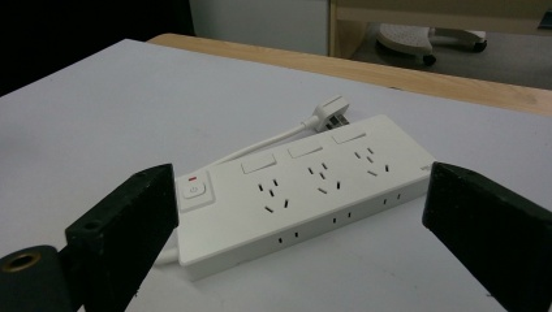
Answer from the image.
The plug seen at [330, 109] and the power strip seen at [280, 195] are 11.2 centimetres apart.
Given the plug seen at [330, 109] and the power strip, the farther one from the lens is the plug.
